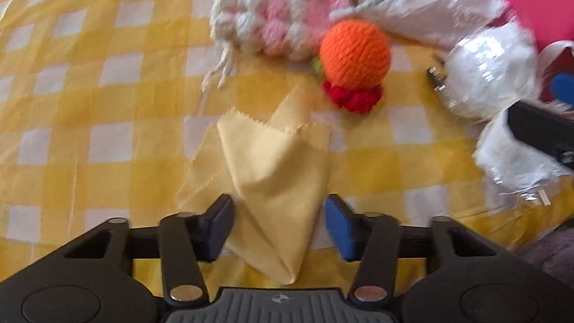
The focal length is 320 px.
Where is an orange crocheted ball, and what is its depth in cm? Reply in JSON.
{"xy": [354, 48], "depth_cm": 16.7}
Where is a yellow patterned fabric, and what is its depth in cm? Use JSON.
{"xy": [78, 52], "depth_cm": 20.5}
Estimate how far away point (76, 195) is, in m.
0.161
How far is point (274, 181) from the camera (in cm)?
16.6
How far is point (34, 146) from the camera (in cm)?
17.1
